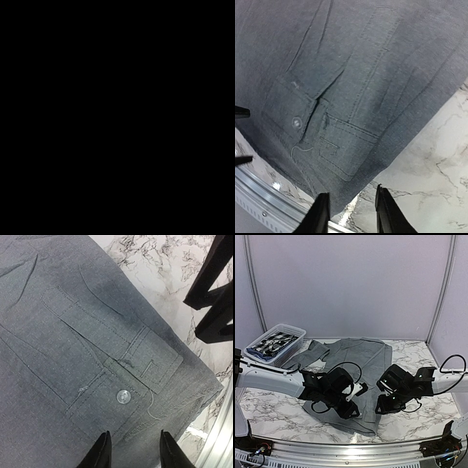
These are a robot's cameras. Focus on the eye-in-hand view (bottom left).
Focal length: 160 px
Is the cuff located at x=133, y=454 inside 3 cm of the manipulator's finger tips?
No
